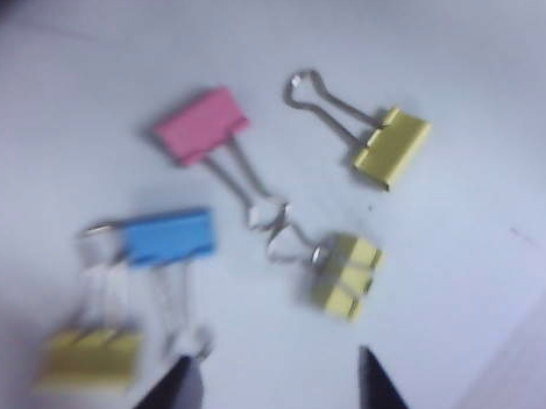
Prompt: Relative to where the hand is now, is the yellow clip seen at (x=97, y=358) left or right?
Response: Left.

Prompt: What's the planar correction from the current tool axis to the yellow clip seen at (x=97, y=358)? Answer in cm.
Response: Left: 6.1 centimeters, then down: 5.0 centimeters.

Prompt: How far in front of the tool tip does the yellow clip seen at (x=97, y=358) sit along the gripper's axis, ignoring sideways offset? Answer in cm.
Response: 4.4 centimeters.

